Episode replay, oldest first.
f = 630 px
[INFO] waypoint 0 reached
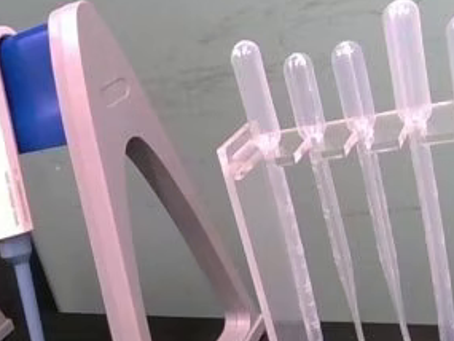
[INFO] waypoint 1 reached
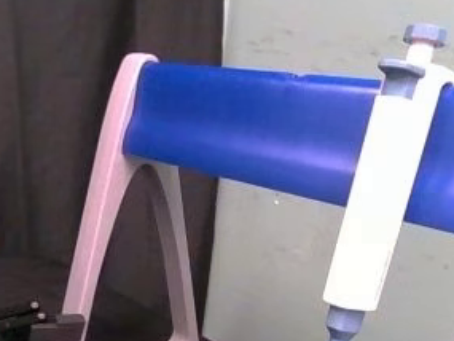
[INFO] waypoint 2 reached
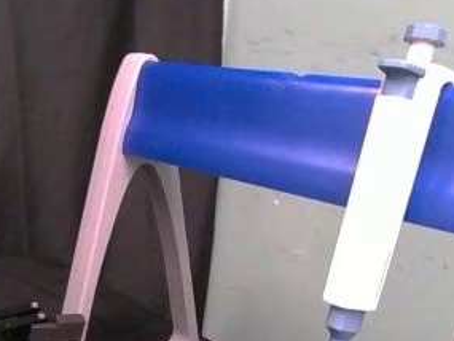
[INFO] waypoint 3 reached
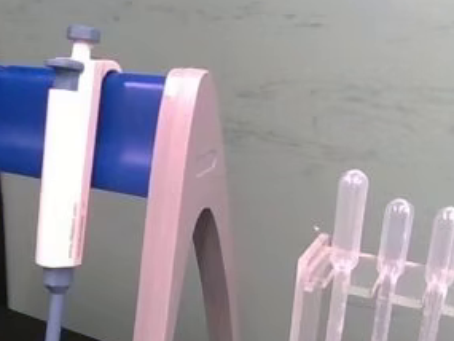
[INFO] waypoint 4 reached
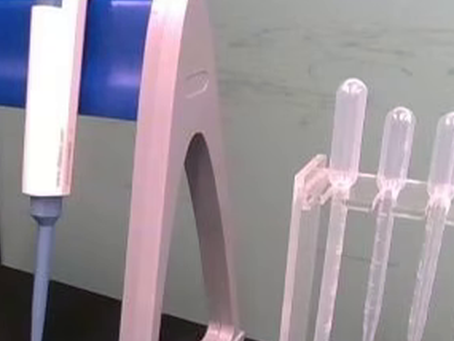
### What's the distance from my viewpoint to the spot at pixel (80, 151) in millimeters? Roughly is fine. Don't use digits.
nine hundred fifty-three millimetres

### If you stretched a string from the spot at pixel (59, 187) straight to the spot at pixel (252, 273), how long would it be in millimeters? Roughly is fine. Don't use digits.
five hundred sixty-two millimetres

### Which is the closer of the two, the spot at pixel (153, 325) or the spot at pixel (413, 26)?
the spot at pixel (153, 325)

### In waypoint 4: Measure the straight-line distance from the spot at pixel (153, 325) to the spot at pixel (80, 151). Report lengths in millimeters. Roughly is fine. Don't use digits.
six hundred thirty-nine millimetres

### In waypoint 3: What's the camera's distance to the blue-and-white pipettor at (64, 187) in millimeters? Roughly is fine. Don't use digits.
three hundred fifty-two millimetres

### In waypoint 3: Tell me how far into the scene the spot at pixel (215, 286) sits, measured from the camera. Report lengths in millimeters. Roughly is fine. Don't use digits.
four hundred forty-one millimetres

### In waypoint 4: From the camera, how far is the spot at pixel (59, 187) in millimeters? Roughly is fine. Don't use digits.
three hundred forty-eight millimetres

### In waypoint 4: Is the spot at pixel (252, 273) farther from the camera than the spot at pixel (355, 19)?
yes

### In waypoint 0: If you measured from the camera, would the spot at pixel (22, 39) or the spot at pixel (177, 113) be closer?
the spot at pixel (22, 39)

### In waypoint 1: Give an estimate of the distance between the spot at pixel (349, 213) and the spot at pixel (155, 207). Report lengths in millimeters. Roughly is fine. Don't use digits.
two hundred forty-six millimetres

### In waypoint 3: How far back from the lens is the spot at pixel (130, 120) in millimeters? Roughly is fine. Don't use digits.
three hundred sixty-eight millimetres

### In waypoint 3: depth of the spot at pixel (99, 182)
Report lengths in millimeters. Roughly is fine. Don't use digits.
three hundred seventy-four millimetres

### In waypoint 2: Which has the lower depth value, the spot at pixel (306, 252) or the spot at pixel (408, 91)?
the spot at pixel (408, 91)

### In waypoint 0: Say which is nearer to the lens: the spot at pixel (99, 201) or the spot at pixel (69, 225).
the spot at pixel (99, 201)

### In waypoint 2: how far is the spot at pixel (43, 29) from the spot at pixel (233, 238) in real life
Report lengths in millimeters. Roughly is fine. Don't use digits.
four hundred thirty-nine millimetres

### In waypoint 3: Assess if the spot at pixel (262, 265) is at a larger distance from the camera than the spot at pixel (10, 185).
no

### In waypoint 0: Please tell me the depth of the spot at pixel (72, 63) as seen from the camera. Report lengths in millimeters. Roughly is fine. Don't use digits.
three hundred forty millimetres

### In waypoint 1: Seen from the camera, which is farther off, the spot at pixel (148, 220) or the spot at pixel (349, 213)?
the spot at pixel (148, 220)

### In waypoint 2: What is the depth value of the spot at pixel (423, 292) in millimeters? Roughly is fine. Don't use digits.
eight hundred nineteen millimetres

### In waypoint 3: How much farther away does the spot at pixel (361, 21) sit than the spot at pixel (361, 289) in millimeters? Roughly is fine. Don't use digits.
three hundred eighty-eight millimetres

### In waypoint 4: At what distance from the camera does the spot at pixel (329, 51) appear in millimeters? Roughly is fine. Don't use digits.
seven hundred forty-seven millimetres

